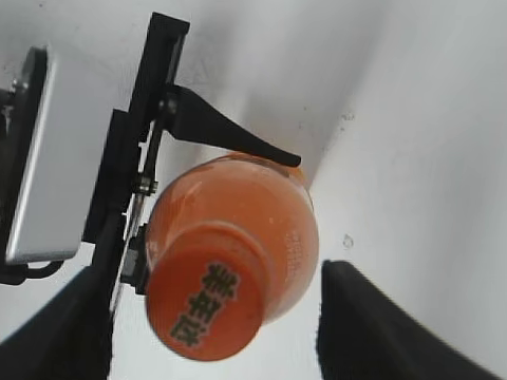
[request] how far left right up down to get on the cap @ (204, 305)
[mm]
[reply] 3 millimetres to the left and 1 millimetre down.
